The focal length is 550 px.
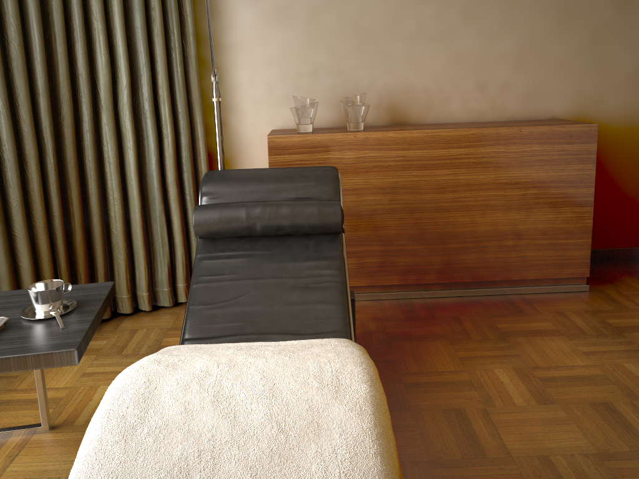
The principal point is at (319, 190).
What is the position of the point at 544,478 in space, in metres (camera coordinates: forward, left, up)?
(1.59, -0.65, -0.83)

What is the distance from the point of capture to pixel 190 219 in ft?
9.65

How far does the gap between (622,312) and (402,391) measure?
1334mm

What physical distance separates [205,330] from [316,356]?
647 millimetres

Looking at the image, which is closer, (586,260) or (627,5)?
(586,260)

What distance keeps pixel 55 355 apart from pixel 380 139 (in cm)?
184

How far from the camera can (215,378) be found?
1212 millimetres

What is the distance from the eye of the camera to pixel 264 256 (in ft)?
6.81

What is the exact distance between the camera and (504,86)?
3173mm

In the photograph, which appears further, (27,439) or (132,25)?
(132,25)

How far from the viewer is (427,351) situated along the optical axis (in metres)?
2.36

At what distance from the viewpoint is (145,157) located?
2789mm

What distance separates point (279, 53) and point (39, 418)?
6.91ft

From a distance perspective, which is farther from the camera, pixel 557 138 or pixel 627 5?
pixel 627 5

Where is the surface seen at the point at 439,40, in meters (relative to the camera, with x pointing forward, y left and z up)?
(3.12, -0.68, 0.85)

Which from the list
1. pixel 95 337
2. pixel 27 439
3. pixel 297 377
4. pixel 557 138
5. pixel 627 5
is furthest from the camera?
pixel 627 5

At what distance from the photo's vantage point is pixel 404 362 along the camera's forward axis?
228 centimetres

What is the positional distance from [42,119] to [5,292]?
3.02 feet

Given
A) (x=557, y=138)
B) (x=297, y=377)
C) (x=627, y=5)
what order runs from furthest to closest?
(x=627, y=5)
(x=557, y=138)
(x=297, y=377)

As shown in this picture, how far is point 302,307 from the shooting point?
6.23ft

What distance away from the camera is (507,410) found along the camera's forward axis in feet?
6.30

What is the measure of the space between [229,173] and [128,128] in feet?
2.39

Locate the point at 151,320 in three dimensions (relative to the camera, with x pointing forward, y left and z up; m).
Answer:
(2.79, 0.85, -0.66)
